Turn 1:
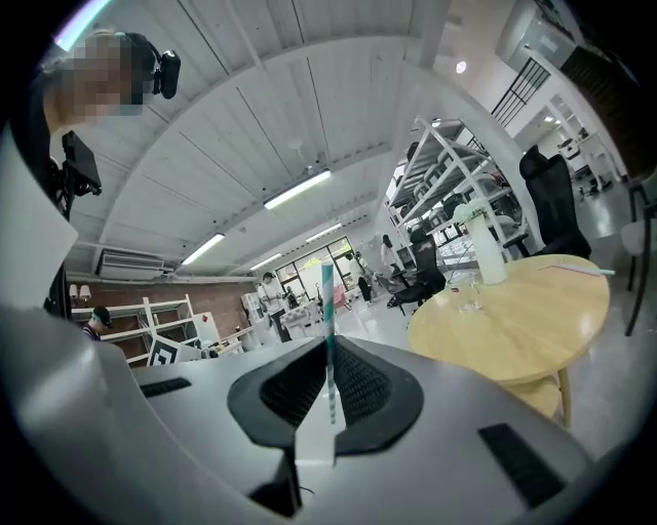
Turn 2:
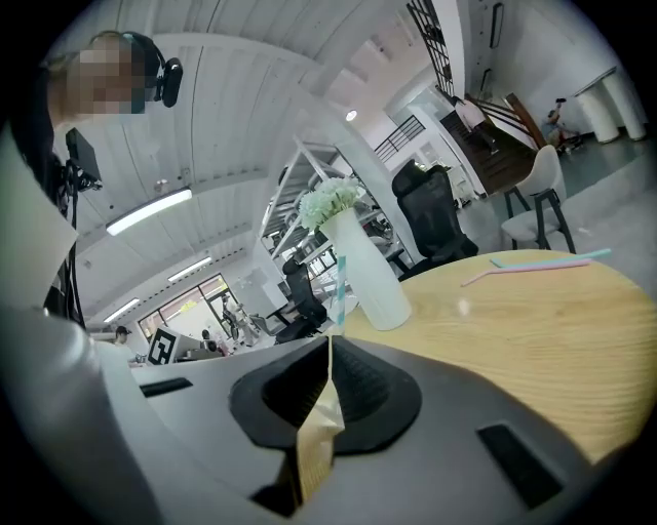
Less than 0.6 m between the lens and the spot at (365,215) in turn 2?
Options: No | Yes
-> No
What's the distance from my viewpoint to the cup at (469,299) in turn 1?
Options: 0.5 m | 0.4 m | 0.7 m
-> 0.4 m
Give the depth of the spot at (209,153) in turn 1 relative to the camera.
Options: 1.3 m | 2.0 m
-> 1.3 m
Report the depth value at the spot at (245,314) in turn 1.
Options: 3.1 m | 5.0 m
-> 5.0 m
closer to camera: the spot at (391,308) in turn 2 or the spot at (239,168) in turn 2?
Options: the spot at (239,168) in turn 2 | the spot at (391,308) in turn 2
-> the spot at (391,308) in turn 2
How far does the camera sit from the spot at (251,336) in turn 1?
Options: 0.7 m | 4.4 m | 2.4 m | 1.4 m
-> 4.4 m
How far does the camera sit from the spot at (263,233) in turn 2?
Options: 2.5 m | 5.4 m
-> 2.5 m
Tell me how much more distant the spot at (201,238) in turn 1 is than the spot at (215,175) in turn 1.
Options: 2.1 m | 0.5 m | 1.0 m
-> 1.0 m
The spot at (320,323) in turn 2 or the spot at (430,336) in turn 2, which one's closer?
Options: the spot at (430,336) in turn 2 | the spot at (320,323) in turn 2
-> the spot at (430,336) in turn 2
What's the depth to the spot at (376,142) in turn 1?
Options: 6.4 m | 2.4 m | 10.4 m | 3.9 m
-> 2.4 m
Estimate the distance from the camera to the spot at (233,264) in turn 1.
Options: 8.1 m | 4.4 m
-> 4.4 m
